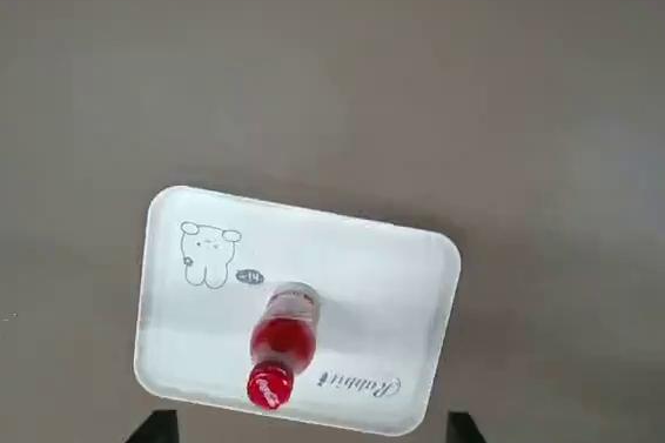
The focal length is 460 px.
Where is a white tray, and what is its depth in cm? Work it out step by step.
Position in the image: (202, 370)
Edges: (141, 286), (443, 339)
Size in pixels = sqrt((443 - 141)**2 + (339 - 286)**2) = 307 px
Real size ~ 31.4 cm
Depth = focal length * real size / size in pixels = 460 * 31.4 / 307 = 47.0 cm
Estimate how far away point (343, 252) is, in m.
0.455
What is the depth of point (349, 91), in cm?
42.6
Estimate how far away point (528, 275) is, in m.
0.463
